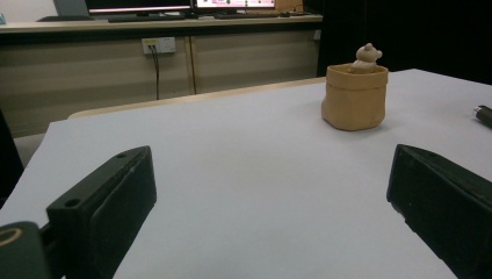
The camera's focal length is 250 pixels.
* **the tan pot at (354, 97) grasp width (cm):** 7.6
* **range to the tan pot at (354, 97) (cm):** 31.8
